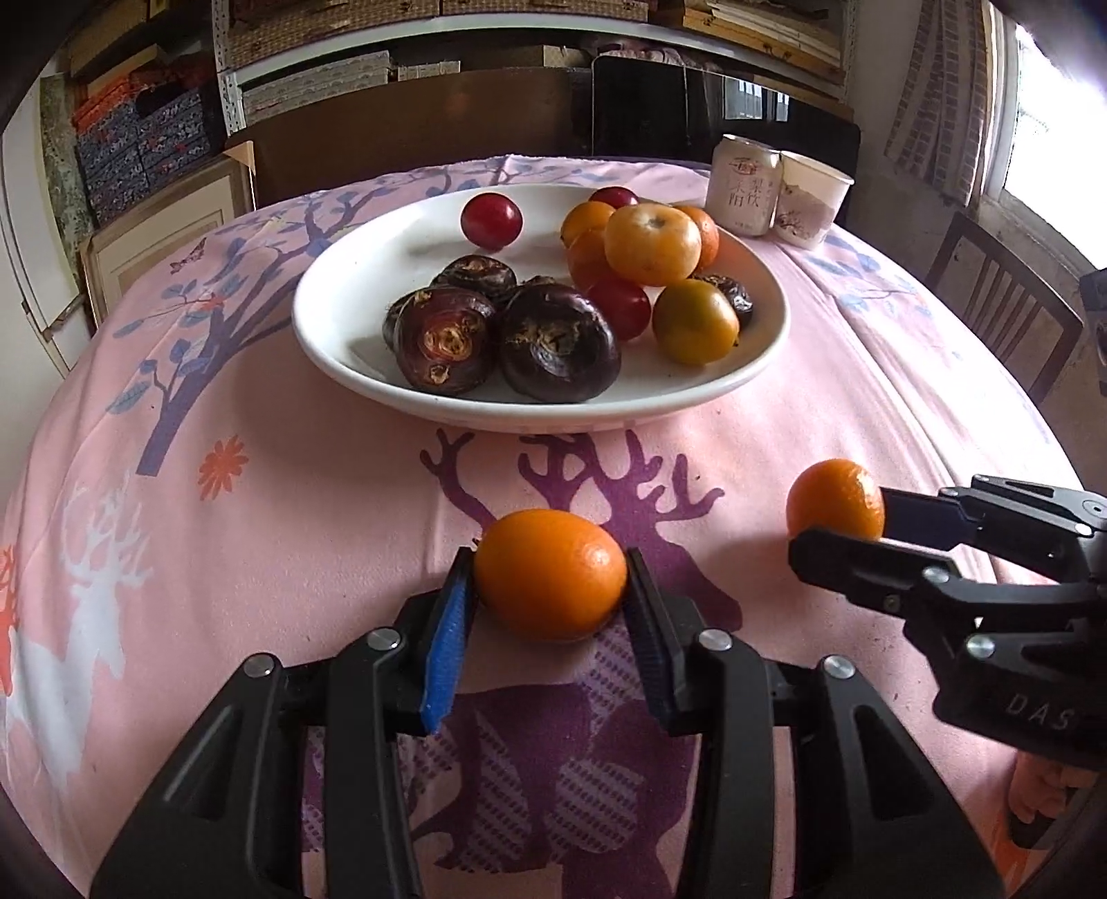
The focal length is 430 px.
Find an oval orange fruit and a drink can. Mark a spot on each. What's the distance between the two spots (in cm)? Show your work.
Oval orange fruit: pixel (551, 575), depth ≈ 9.8 cm
Drink can: pixel (744, 184), depth ≈ 28.2 cm
Offset in the image plane ≈ 31.1 cm
Depth offset = 28.2 - 9.8 = 18.4 cm
Distance = √(offset in the image plane² + depth offset²) = √(31.1² + 18.4²) = 36.1 cm
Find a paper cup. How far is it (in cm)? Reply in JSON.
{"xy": [810, 201], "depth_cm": 27.4}
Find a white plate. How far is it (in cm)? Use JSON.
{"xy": [346, 326], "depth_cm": 18.8}
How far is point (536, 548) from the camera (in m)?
0.102
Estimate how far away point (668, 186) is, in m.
0.398
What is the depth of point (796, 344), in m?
0.213
